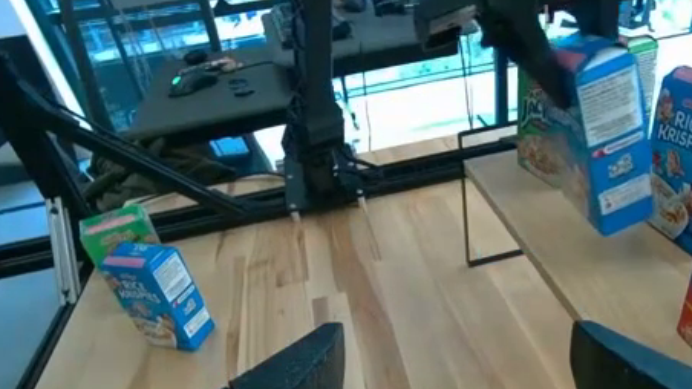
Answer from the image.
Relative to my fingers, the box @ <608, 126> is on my right.
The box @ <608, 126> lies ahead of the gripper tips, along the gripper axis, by 8.8 in.
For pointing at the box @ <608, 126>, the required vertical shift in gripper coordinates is up.
